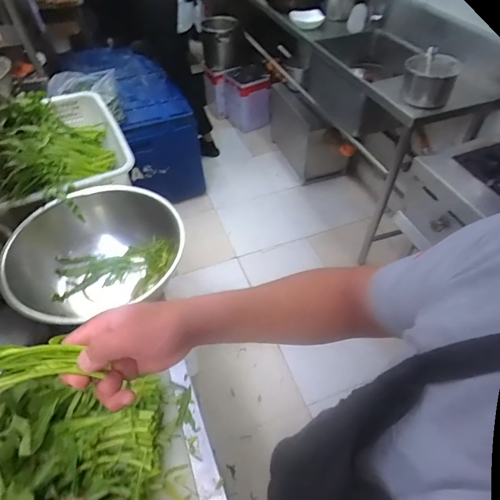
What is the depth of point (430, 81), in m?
1.156
